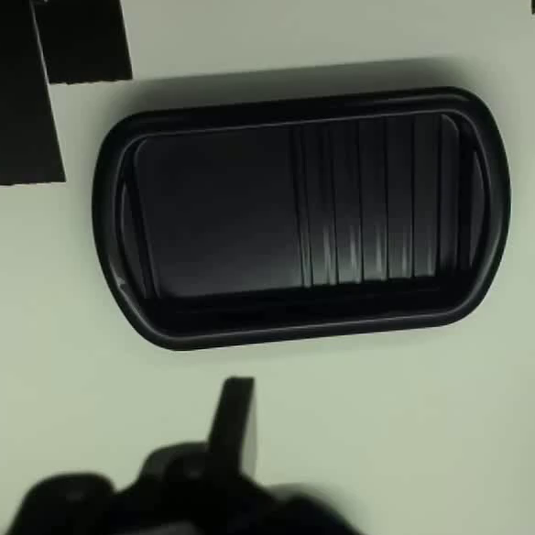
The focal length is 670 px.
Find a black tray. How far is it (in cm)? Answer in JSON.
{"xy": [302, 215], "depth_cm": 44.3}
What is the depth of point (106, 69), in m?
0.40
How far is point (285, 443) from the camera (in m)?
0.52
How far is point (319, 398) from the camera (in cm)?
50.2
